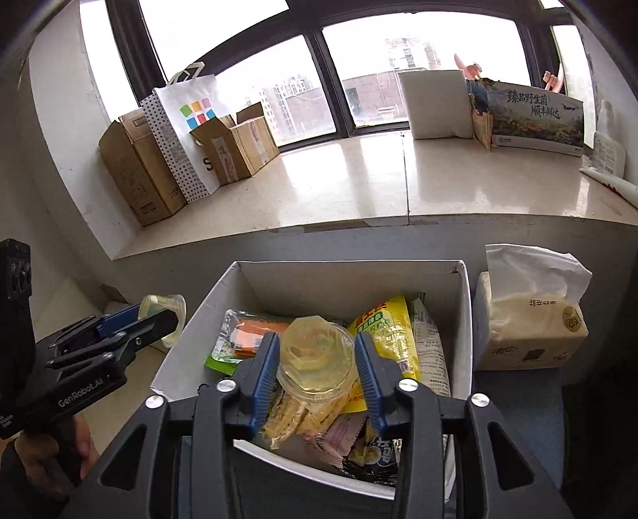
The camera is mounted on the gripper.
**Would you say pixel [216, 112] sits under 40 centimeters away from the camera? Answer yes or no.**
No

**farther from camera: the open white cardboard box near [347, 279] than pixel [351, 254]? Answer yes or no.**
No

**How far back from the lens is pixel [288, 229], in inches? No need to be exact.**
About 14 inches

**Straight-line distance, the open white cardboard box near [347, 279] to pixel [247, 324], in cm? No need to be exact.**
About 14 centimeters

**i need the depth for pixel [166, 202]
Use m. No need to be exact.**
About 0.65 meters

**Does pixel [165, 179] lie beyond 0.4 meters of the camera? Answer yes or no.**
Yes

